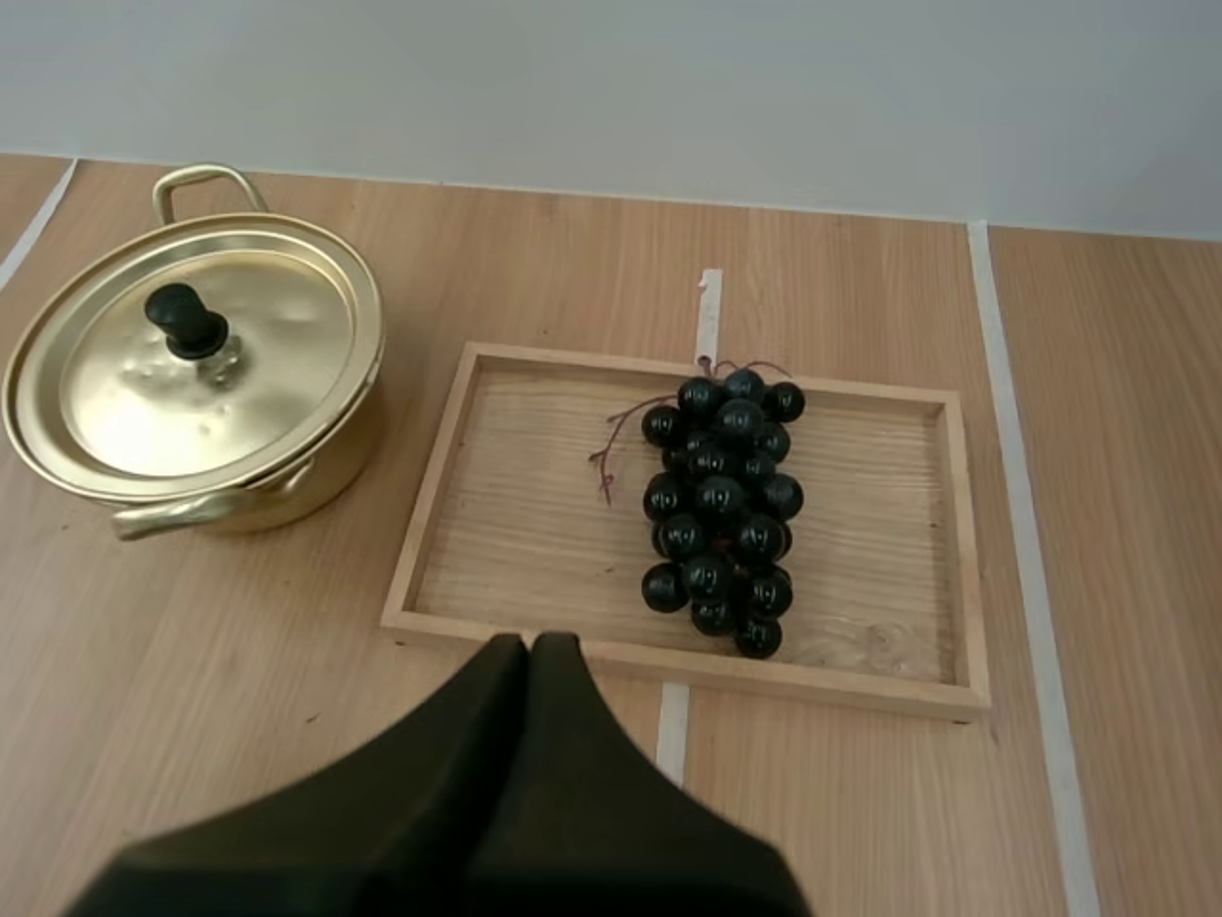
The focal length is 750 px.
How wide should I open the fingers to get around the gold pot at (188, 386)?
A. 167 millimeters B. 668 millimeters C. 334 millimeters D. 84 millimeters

A.

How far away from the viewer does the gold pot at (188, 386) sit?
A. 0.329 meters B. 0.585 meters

A.

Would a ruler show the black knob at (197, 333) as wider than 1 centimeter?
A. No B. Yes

B.

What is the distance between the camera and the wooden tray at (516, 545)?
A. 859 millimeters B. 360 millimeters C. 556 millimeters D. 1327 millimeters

B.

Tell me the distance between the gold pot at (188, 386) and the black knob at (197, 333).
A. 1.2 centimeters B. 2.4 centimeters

B.

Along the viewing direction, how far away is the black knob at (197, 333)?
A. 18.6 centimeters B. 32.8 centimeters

B.

